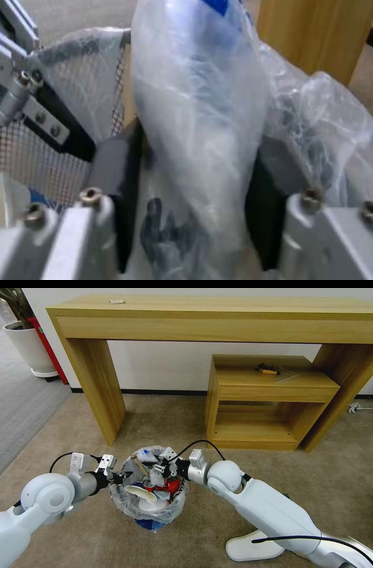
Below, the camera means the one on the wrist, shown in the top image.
point-to-point distance pixel (332, 40)–pixel (350, 17) (millimeters): 58
lens-to-pixel (332, 40) distance (millimeters): 746
depth to pixel (66, 83) (millimeters): 147
sensor-to-pixel (272, 17) distance (millimeters): 613
